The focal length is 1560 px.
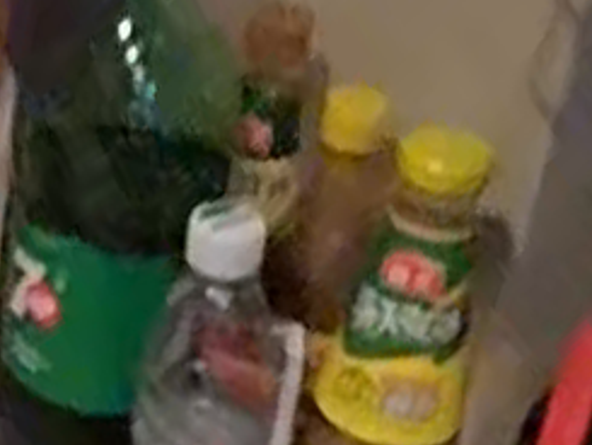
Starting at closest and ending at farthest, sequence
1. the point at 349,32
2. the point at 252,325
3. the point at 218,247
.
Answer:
the point at 218,247 < the point at 252,325 < the point at 349,32

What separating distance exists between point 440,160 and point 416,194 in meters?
0.02

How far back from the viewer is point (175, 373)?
2.377 ft

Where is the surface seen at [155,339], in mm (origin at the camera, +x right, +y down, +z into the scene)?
(-63, 53, 699)

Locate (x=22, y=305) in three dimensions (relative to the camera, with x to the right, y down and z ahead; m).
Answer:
(-0.123, 0.038, 0.700)

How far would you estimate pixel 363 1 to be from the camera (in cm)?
81.7

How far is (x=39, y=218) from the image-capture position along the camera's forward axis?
0.70 m

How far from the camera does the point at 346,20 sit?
821 millimetres

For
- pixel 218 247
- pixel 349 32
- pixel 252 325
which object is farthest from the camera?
pixel 349 32

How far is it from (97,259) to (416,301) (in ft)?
0.46

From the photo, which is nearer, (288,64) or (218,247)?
(218,247)

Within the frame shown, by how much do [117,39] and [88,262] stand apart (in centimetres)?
9.9

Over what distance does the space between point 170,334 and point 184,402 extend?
0.158 ft

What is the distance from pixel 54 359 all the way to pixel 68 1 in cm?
16.7

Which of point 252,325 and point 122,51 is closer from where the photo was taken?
point 122,51

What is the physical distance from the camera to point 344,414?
689 millimetres

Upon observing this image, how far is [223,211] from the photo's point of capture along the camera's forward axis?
641mm

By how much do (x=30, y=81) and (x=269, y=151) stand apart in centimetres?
14.0

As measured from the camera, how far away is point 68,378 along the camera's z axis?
71.5 centimetres

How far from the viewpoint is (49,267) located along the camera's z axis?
68.7cm

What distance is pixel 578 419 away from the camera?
658mm

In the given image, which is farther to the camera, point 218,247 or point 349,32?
point 349,32

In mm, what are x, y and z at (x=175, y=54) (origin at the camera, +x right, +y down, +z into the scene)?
(-55, -77, 715)
